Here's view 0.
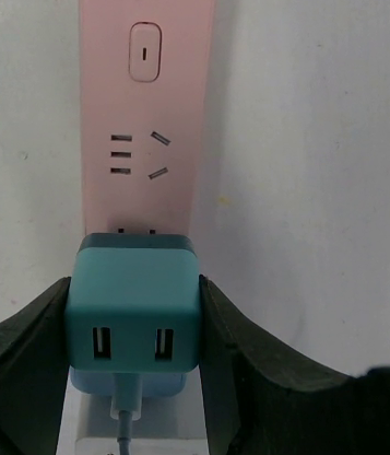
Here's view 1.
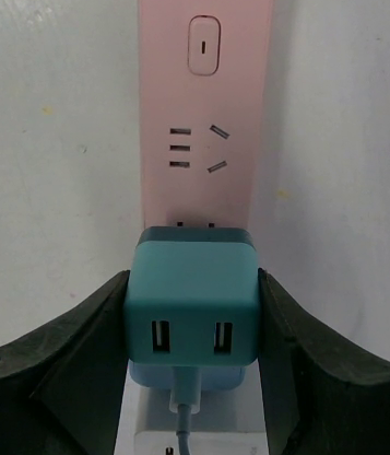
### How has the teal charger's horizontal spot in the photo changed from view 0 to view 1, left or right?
Right

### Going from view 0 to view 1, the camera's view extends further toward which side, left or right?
Left

